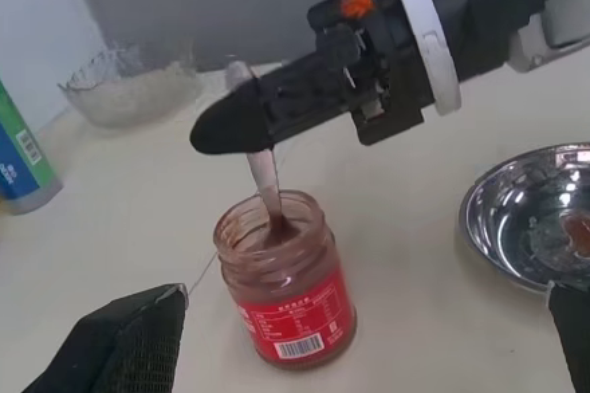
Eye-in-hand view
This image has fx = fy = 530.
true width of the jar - 52 mm
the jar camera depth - 234 mm
